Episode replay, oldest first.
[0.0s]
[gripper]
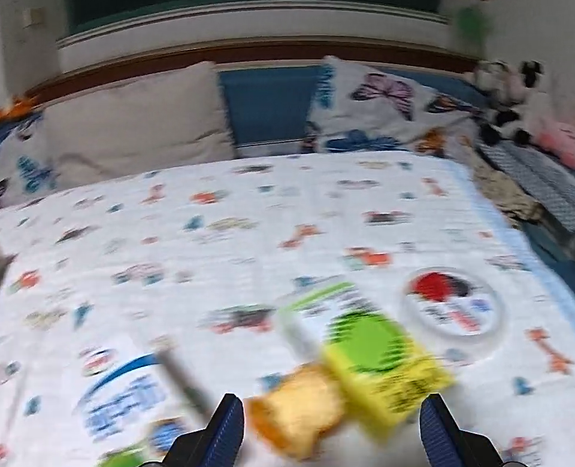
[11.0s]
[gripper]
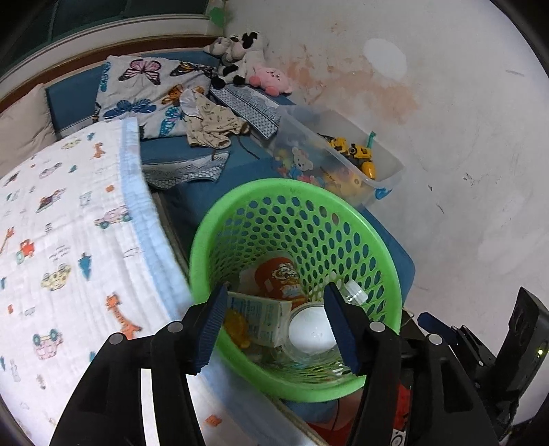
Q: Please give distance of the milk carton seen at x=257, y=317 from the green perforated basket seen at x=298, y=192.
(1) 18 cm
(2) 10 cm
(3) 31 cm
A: (1) 18 cm
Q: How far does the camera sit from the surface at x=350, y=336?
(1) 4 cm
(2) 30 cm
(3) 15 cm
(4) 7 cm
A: (4) 7 cm
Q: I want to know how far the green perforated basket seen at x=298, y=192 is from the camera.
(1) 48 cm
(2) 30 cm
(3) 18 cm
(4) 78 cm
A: (2) 30 cm
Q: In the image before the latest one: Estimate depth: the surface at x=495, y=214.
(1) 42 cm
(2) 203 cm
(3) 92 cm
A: (1) 42 cm
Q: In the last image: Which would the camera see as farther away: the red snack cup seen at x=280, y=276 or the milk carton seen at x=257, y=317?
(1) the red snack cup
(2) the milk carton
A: (1) the red snack cup
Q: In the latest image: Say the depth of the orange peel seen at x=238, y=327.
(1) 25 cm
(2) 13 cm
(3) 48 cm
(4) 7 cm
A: (1) 25 cm
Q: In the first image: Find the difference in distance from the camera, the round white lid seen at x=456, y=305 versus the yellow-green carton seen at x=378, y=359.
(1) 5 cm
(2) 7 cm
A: (2) 7 cm
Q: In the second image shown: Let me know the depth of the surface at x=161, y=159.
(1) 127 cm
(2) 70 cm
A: (2) 70 cm
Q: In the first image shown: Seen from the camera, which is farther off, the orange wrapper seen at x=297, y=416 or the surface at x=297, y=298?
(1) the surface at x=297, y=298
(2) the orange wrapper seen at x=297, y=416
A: (1) the surface at x=297, y=298
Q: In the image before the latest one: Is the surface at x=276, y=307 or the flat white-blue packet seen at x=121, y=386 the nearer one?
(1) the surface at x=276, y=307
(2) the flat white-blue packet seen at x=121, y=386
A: (2) the flat white-blue packet seen at x=121, y=386
